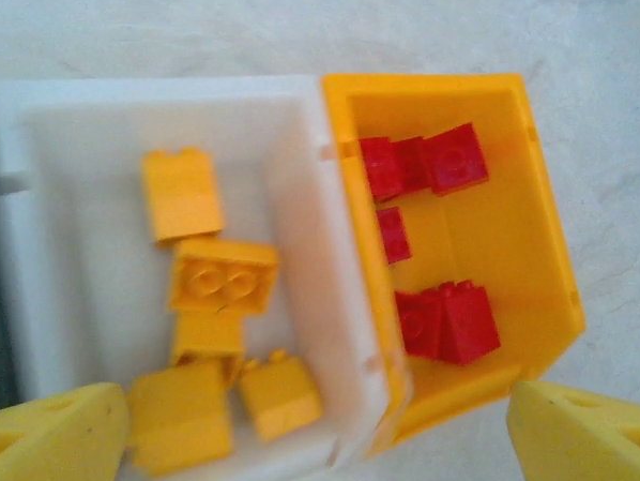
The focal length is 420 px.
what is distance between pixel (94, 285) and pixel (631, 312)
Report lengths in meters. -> 0.398
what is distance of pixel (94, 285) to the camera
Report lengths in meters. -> 0.203
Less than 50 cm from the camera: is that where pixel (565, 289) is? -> Yes
